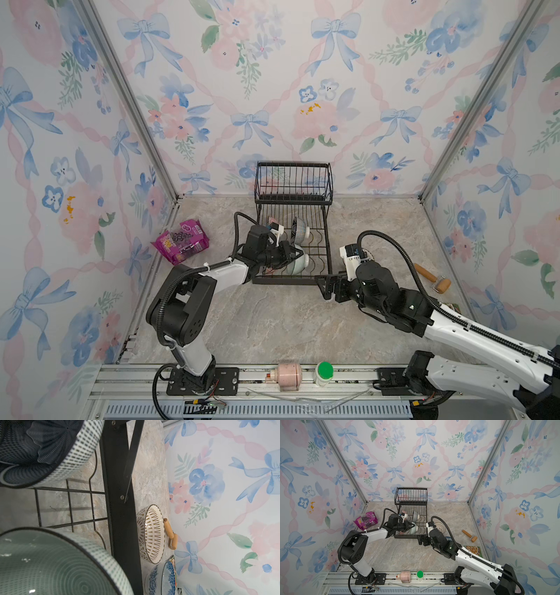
What's the depth to point 8,437? Use millimeters. 120mm
what depth is point 224,582 at
Use millimeters. 615mm
How far is point 8,533 from where the picture was taken? Use millimeters. 81mm
Given point 208,592 and point 137,487, return the one closer to the camera. Point 137,487
